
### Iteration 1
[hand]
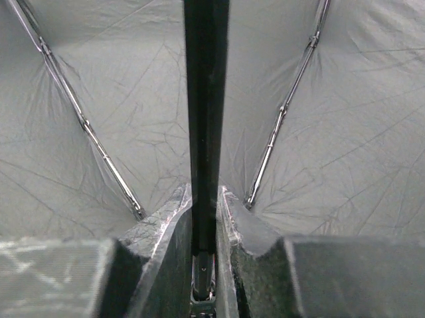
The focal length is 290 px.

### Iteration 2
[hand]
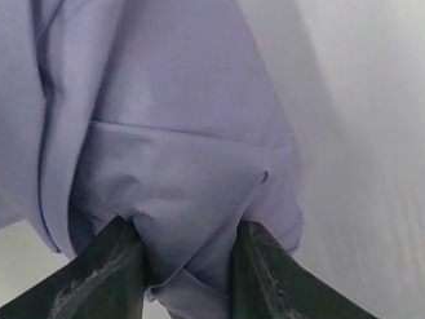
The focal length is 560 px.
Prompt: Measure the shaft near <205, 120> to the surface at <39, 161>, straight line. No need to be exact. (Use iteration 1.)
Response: Roughly 0.36 m

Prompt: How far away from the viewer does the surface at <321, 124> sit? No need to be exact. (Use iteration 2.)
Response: Roughly 0.18 m

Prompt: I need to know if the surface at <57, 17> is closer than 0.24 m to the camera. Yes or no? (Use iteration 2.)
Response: Yes

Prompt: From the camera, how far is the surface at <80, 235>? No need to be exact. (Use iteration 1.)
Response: Roughly 0.29 m

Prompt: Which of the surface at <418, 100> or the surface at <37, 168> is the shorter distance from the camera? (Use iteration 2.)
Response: The surface at <37, 168>

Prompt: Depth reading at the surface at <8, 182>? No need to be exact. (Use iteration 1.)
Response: Roughly 0.33 m

